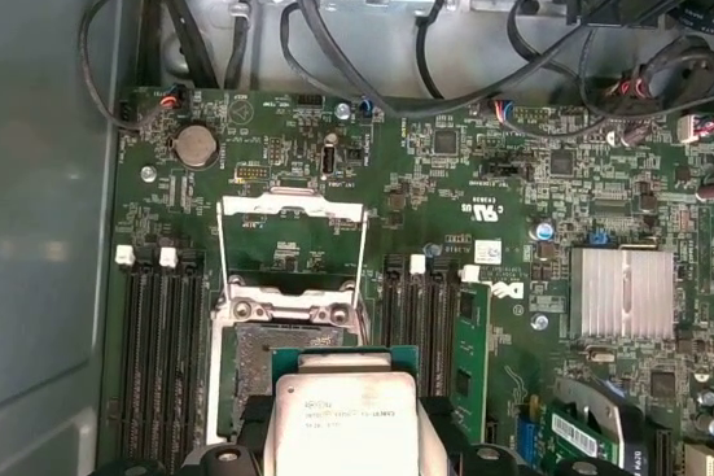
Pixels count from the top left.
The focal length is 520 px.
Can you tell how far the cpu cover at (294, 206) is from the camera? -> 25.2 cm
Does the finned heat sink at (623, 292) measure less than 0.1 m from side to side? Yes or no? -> yes
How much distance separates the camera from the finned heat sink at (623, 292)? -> 24.0 cm
